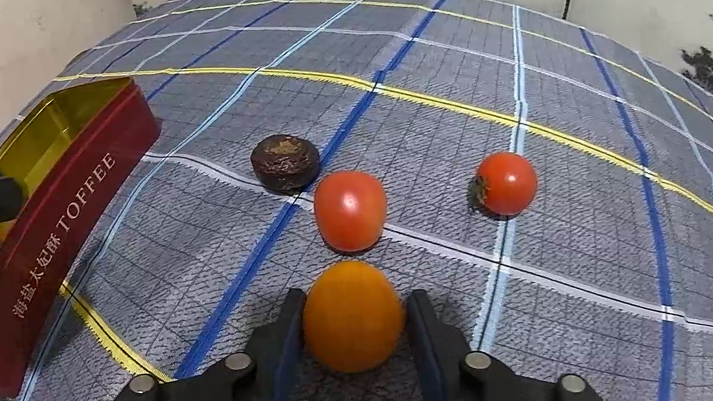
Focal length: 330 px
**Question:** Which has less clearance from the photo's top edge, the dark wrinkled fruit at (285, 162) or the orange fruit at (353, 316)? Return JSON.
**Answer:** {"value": "the dark wrinkled fruit"}

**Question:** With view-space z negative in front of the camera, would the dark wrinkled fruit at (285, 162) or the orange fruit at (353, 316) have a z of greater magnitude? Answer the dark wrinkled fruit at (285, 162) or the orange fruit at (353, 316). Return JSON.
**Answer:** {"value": "the dark wrinkled fruit"}

